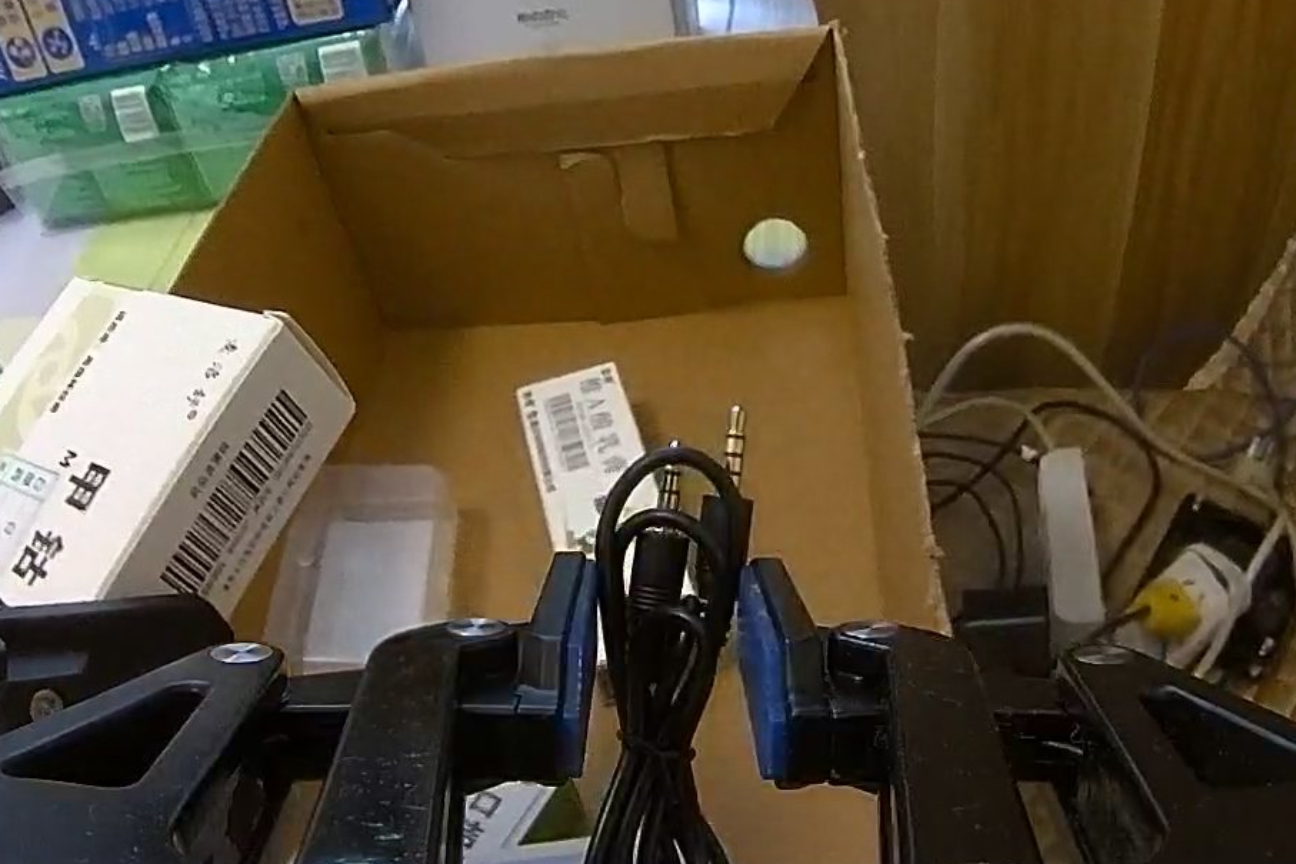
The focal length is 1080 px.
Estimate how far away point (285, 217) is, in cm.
38.0
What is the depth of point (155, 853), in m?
0.057
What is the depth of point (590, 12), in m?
0.508
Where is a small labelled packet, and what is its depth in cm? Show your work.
Location: (577, 447)
Endpoints: (533, 468), (641, 441)
Span in pixels = √((641 − 533)² + (468 − 441)²) = 111 px
True span ≈ 3.9 cm
Depth = focal length × true span / span in pixels = 1080 × 3.9 / 111 = 37.9 cm
